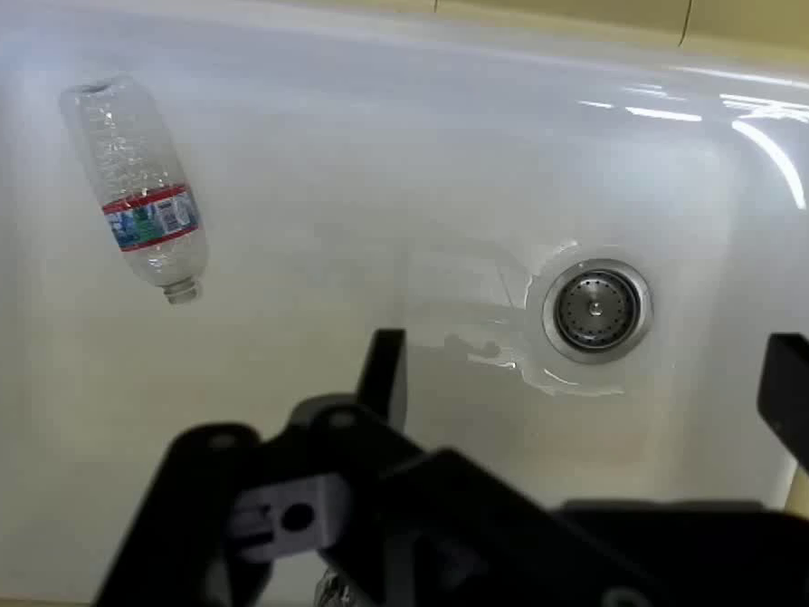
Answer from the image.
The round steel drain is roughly 11.0 centimeters across.
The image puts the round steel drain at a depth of 67.3 centimeters.
